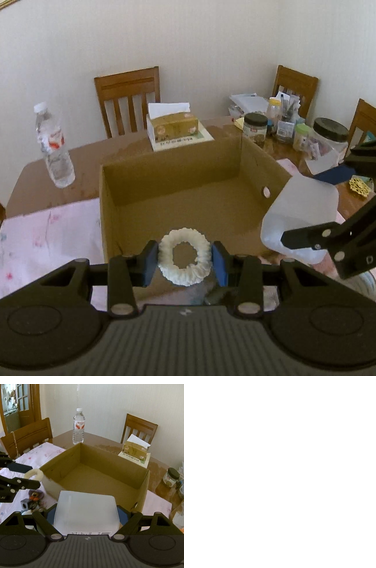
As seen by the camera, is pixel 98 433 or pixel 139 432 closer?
pixel 139 432

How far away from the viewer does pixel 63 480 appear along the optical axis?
0.40m

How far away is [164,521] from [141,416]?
128.8cm

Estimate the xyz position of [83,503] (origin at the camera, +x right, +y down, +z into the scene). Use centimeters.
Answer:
(-1.1, 3.4, 12.7)

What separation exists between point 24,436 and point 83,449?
452 mm

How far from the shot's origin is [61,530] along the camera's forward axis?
101 millimetres

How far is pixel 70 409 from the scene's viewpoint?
1.41 metres

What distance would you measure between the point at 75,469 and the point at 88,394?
128.0 centimetres

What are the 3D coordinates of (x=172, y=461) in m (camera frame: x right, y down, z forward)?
(1.011, -0.203, 1.042)

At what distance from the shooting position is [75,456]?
0.42 metres

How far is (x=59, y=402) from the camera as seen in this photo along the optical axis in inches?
55.21

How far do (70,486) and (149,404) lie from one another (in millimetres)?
1203

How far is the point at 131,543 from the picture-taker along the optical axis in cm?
4.6

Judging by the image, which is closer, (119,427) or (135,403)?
(135,403)

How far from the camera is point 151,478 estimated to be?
1.512ft

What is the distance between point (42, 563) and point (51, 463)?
316 mm

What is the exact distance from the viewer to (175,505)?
350 mm

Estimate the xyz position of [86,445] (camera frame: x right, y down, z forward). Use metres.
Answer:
(-0.019, -0.119, 0.402)

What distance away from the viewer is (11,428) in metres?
1.85

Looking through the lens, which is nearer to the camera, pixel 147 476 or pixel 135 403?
pixel 147 476

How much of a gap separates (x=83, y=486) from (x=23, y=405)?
8.090ft

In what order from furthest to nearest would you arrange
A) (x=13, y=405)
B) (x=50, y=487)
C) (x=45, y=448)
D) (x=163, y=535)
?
(x=13, y=405), (x=45, y=448), (x=50, y=487), (x=163, y=535)

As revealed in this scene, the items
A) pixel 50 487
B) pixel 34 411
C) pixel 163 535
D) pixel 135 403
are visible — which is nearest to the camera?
pixel 163 535
